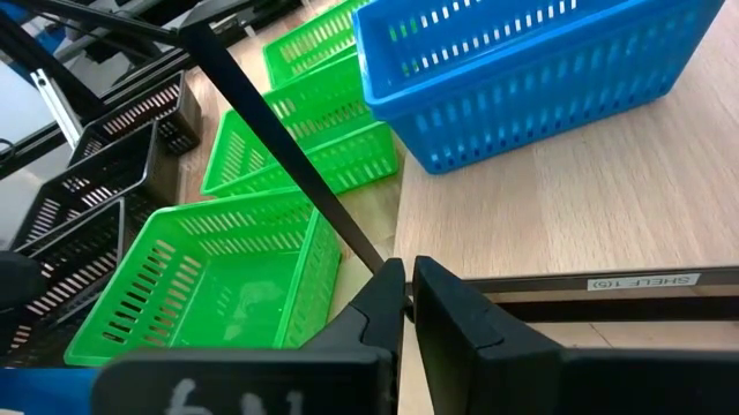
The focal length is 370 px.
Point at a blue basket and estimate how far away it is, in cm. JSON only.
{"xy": [493, 73], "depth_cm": 16.2}
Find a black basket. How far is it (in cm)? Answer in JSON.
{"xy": [129, 171], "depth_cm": 44.4}
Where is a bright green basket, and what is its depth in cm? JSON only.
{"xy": [316, 44], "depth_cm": 42.9}
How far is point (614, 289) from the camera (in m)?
0.162
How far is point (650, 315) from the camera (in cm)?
17.2
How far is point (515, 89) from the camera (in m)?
0.173
